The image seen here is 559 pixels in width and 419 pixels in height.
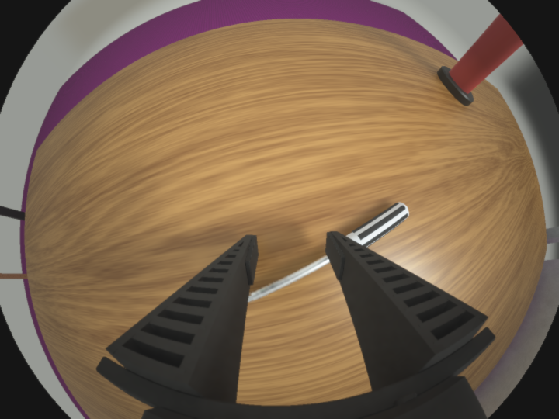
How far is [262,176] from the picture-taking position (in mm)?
134

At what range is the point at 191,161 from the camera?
0.443 feet

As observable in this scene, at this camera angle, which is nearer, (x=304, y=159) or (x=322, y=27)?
(x=304, y=159)

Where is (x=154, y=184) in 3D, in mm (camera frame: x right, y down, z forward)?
(-106, -22, 131)

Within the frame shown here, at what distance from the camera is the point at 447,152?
0.483 feet

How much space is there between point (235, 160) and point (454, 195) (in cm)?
22.9

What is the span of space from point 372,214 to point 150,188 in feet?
0.607

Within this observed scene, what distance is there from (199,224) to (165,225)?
0.100 ft

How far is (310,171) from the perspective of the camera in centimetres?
13.6

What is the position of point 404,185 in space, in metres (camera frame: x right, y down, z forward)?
(0.112, -0.022, 0.137)

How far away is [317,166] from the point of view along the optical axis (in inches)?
5.38

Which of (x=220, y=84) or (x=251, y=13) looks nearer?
(x=220, y=84)

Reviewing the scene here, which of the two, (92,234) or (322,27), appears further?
(322,27)

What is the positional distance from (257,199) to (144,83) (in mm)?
232

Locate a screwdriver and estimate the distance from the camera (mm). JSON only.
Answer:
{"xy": [359, 235], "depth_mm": 113}

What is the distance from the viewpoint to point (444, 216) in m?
0.133

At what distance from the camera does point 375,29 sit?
19.9cm

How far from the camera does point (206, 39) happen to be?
173 millimetres
